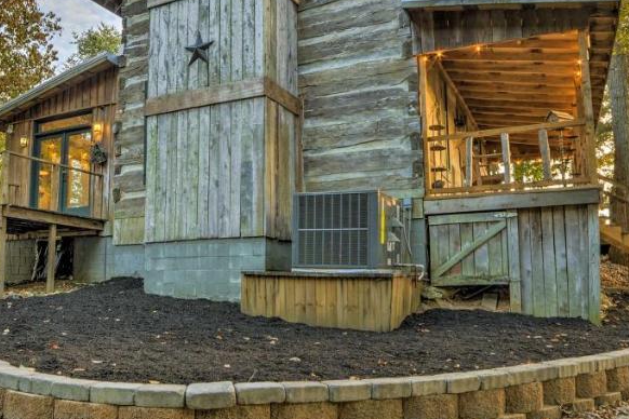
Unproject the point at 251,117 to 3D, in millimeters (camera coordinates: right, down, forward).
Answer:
(-965, -1371, 8266)

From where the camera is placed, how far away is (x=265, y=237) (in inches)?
319

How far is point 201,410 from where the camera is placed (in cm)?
397

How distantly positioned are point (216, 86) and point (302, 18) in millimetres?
2038

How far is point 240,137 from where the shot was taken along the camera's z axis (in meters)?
8.32

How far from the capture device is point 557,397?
16.9ft

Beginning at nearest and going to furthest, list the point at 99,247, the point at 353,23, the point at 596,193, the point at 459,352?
the point at 459,352 < the point at 596,193 < the point at 353,23 < the point at 99,247

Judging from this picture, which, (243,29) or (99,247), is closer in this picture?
(243,29)

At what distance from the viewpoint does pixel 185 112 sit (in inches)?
345

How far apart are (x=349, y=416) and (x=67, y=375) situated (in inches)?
84.1

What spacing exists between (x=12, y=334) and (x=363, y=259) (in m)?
4.01

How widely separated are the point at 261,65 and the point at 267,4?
3.13 feet

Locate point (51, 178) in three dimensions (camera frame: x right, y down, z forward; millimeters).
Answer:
(-6403, -764, 13234)

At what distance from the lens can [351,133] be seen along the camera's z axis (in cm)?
897

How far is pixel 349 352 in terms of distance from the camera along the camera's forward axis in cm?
551

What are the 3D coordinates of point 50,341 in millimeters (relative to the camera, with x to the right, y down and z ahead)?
(-2624, 1291, 5501)

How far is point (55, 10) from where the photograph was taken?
1812 centimetres

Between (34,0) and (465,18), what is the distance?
1485 centimetres

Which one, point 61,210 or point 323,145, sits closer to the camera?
point 323,145

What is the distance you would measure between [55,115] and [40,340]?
9.16m

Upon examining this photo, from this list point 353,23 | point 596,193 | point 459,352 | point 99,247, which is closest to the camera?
point 459,352

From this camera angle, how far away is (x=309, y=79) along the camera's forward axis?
30.4 ft

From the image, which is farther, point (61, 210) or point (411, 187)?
point (61, 210)
